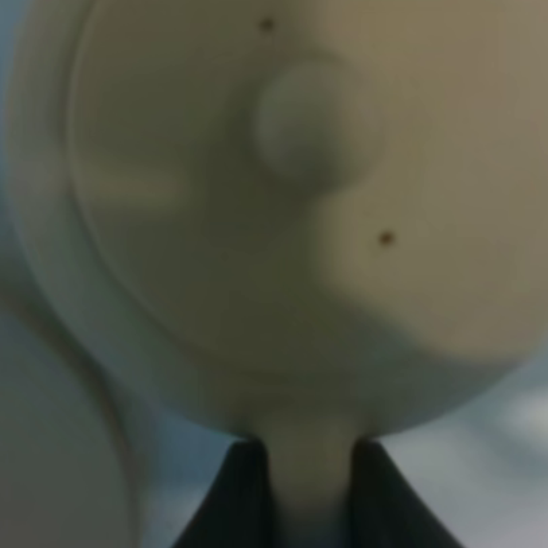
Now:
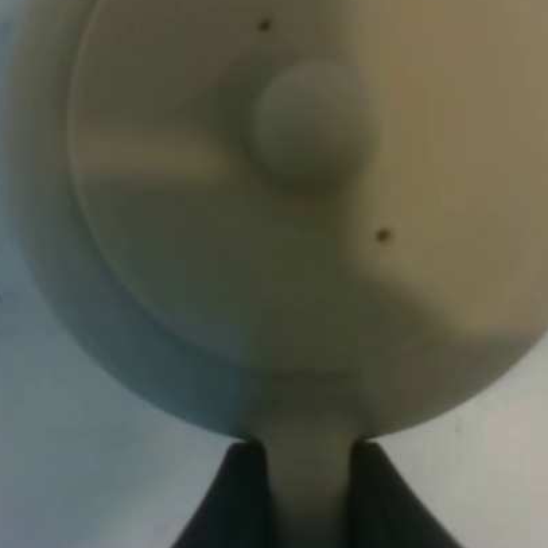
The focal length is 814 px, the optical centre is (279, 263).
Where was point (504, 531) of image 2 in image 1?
out of view
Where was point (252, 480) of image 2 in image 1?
on the gripper
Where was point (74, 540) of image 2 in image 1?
out of view
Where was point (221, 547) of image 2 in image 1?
on the gripper
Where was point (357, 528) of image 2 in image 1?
on the gripper
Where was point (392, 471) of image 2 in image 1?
on the gripper
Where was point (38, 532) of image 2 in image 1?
out of view
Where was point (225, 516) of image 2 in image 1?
on the gripper
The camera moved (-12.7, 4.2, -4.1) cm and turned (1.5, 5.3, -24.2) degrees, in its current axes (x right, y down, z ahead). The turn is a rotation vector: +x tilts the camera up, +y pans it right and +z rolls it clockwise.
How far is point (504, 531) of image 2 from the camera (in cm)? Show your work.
In image 1: out of view, so can't triangulate
Depth by eye ≈ 20.8 cm
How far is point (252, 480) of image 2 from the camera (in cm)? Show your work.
In image 1: it moves with the camera, so can't triangulate
Depth by eye ≈ 10.5 cm
